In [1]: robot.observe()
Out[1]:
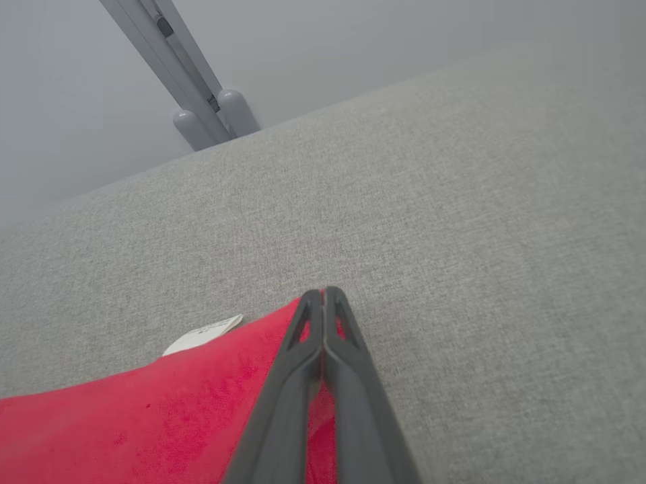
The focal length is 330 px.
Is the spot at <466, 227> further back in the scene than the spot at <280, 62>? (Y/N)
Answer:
N
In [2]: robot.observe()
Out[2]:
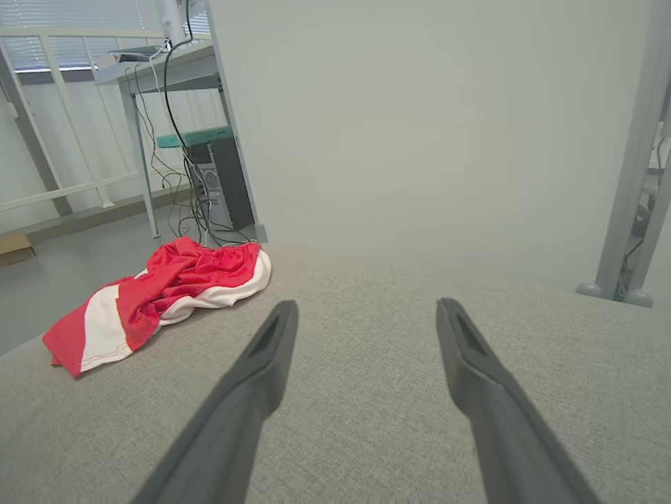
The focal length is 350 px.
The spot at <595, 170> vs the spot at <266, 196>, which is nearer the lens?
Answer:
the spot at <595, 170>
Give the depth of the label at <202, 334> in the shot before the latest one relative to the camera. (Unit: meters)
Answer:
approx. 0.159 meters
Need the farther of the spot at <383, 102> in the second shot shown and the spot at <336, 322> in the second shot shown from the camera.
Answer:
the spot at <383, 102> in the second shot shown
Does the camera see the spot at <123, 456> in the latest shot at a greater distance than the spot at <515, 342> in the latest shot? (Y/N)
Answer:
N
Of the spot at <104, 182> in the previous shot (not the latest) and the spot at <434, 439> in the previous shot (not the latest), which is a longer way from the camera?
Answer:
the spot at <104, 182> in the previous shot (not the latest)
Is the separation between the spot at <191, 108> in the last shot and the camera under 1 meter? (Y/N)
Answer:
N
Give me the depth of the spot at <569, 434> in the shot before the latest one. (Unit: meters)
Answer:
approx. 0.108 meters
